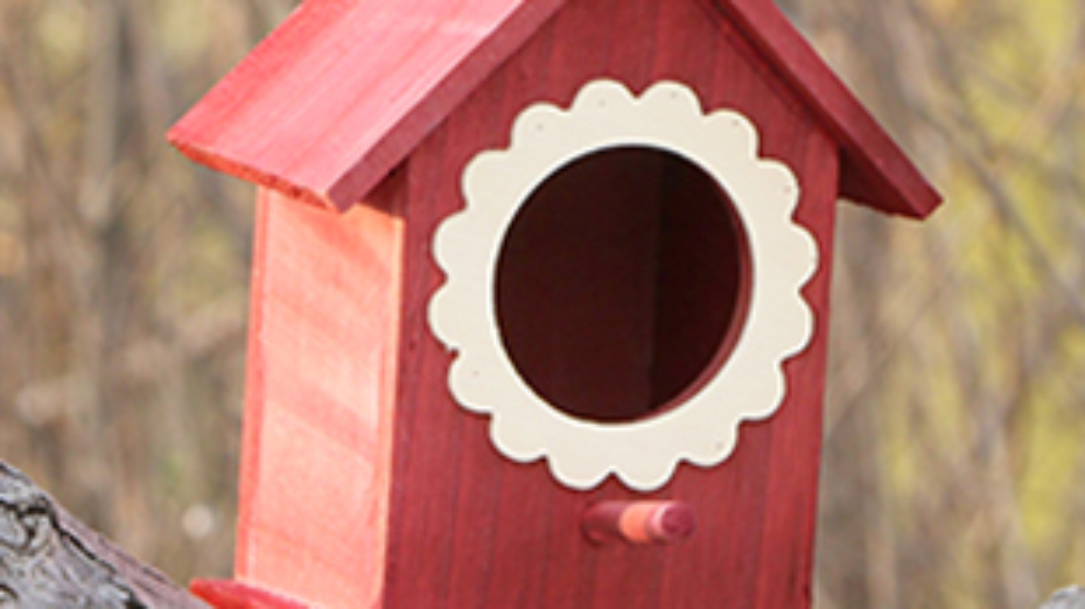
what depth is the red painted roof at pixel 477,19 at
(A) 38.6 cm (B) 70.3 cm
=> (B)
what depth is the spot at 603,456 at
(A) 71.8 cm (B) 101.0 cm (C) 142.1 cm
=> (A)
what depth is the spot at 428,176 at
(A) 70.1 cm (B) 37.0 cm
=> (A)
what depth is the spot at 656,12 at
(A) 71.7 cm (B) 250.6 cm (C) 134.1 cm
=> (A)
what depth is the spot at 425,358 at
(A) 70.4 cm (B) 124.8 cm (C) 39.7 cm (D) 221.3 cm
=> (A)
